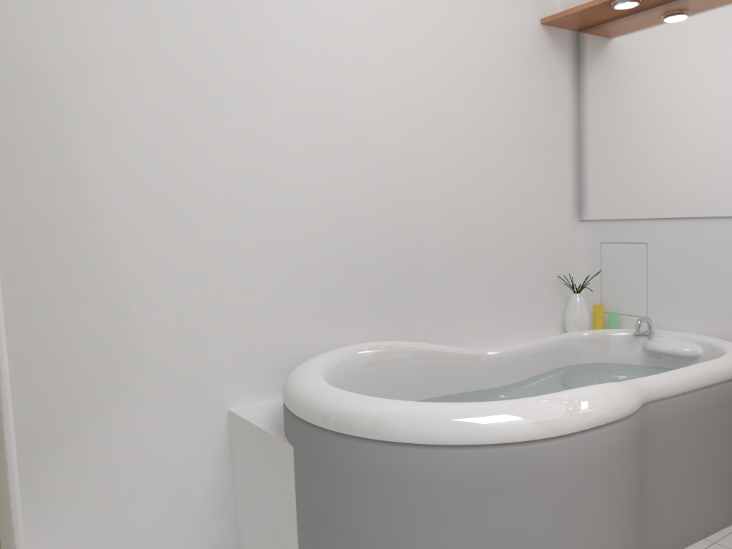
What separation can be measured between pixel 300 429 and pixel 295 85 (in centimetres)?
117

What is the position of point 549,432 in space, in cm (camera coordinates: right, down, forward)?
(41, 36, 143)

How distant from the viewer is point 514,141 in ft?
9.11

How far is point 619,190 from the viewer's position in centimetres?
287

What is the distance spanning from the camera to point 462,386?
7.74ft

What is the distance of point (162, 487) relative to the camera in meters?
1.97

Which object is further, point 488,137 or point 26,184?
point 488,137

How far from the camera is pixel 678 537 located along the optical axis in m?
2.01

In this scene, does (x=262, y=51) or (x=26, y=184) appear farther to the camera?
(x=262, y=51)

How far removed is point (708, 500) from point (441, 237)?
1.30 metres

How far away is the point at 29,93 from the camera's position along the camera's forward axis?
5.61ft

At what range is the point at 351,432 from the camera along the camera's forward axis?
1498 millimetres

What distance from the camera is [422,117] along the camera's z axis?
2480 mm

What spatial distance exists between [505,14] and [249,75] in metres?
1.25

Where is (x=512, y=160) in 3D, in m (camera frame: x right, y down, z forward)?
(0.64, -0.50, 2.77)

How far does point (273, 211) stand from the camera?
7.00ft

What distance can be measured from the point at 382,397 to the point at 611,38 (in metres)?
1.92

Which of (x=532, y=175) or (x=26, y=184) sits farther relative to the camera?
(x=532, y=175)

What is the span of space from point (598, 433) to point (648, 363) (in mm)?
1331

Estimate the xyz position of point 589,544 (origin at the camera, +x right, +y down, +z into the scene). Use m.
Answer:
(0.53, 0.64, 1.50)

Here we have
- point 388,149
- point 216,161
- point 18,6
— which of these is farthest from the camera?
point 388,149

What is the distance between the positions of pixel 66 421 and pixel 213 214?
742 mm

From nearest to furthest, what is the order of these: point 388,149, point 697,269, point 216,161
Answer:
1. point 216,161
2. point 388,149
3. point 697,269
